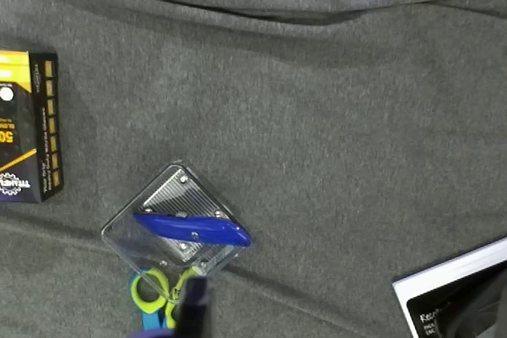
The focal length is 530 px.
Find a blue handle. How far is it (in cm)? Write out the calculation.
Position in the image: (202, 229)
Endpoints: (138, 222), (248, 234)
Span in pixels = √((248 - 138)² + (234 - 222)²) = 111 px
Actual span ≈ 11.2 cm
Distance = focal length × actual span / span in pixels = 530 × 11.2 / 111 = 53.5 cm
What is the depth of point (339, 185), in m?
0.54
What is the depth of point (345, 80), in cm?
50.5
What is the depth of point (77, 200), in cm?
54.3
